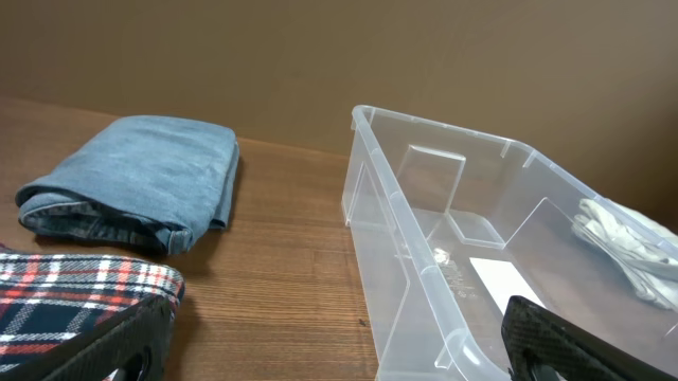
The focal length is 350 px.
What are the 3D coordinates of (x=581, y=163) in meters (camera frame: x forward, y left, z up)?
(0.727, -0.514, 0.059)

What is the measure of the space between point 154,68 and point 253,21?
170 mm

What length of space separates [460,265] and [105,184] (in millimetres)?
401

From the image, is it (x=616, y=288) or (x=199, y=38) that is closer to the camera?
(x=616, y=288)

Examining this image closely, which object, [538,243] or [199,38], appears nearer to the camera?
[538,243]

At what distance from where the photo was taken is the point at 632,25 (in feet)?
1.904

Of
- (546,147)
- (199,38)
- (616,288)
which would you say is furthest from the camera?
(546,147)

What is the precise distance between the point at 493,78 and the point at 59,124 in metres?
0.686

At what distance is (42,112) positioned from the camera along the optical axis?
501 mm

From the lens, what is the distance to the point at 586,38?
58.2 centimetres

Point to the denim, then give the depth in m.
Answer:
[139, 181], 0.336 m

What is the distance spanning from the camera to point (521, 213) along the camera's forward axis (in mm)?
482

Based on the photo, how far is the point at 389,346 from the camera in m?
0.268

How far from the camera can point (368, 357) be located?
29.0 cm

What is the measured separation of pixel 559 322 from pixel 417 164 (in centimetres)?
43.2

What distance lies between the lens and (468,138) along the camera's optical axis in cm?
48.6

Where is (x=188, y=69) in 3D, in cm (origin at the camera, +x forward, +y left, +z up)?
(53.0, 23.6, 18.9)

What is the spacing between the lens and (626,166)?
29.43 inches
